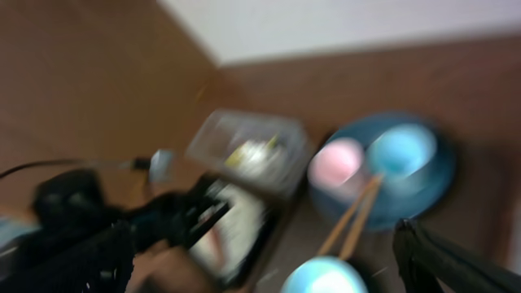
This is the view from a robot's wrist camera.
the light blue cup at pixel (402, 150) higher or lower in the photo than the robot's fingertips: higher
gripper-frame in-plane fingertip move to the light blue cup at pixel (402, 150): right 20.8 cm, down 9.5 cm
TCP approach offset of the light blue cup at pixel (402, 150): 27.3 cm
